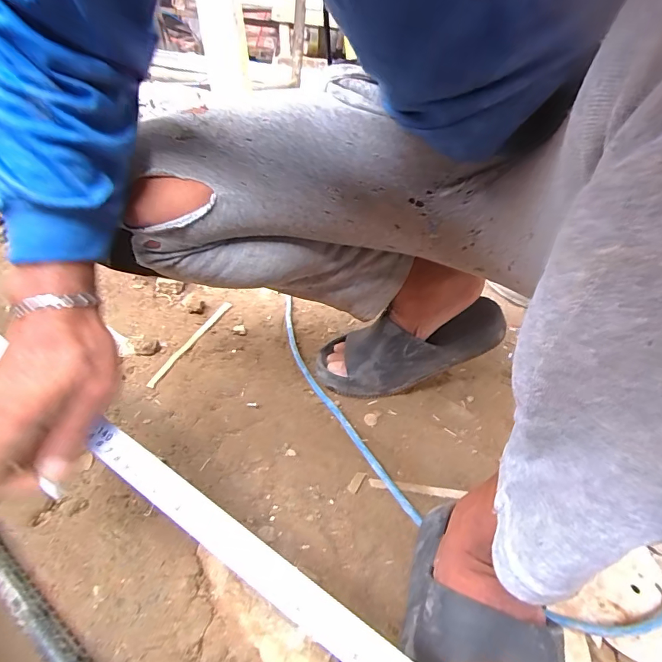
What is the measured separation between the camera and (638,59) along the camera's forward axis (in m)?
0.109

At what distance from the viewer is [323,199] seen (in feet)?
1.257

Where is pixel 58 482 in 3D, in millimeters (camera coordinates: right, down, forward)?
(-182, 101, 282)

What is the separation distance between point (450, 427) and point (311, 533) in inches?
9.56

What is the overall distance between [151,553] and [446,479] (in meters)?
0.306

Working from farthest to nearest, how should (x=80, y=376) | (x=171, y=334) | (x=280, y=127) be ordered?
(x=171, y=334), (x=280, y=127), (x=80, y=376)

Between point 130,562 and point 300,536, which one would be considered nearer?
point 130,562

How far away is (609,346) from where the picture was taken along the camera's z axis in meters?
0.136

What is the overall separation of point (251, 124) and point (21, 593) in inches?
15.76

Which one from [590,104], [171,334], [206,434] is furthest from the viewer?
[171,334]

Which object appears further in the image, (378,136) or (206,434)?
(206,434)

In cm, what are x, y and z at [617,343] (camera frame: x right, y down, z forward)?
(9.0, 0.4, 13.3)

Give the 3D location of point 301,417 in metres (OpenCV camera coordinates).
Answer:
(-0.037, 0.107, 0.522)

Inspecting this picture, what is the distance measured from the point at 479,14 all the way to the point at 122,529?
42.6cm

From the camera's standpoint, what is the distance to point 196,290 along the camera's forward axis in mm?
746

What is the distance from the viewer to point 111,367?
0.303 m

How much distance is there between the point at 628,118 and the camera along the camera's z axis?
0.115m

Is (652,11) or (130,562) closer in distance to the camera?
(652,11)

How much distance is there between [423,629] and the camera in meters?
0.305

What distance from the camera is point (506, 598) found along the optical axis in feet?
0.983

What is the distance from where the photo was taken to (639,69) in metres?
0.109

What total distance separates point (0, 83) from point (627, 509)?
412 mm

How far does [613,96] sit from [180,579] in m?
0.378
